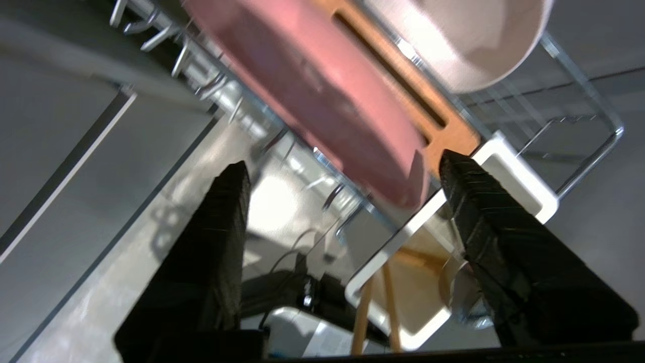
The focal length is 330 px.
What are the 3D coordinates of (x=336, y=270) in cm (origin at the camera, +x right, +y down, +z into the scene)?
(3.7, 20.7, 79.7)

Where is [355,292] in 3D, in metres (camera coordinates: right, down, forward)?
(0.025, 0.081, 0.247)

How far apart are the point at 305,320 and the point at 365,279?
0.380m

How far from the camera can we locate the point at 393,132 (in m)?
0.159

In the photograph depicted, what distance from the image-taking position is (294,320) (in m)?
0.582

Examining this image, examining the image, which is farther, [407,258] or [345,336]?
[345,336]

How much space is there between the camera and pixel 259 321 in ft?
1.967

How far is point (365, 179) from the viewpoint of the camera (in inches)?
9.50

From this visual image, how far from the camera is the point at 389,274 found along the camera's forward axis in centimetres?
24.8

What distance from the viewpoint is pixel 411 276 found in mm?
256

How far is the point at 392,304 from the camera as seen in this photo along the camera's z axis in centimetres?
23.7

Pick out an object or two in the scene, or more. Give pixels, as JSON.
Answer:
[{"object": "slotted wood strip", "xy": [403, 96]}, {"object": "pink plate", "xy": [327, 101]}]

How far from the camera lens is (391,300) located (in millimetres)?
238

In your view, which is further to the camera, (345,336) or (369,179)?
(345,336)

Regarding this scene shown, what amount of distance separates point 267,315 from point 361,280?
0.407 metres

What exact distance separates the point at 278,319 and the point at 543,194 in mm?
486

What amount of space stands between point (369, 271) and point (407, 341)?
0.207 feet
